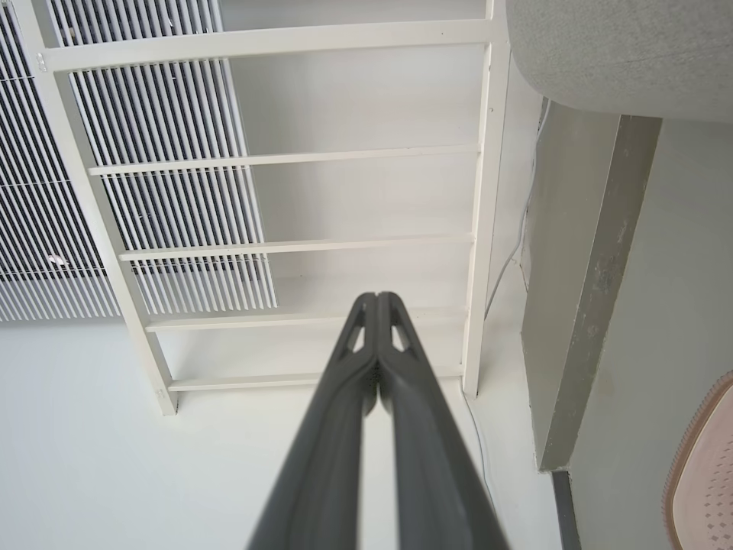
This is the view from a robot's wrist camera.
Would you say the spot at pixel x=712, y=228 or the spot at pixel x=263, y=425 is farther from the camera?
the spot at pixel x=263, y=425
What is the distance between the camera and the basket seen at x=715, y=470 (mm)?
408mm
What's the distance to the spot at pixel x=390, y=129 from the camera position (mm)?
949mm
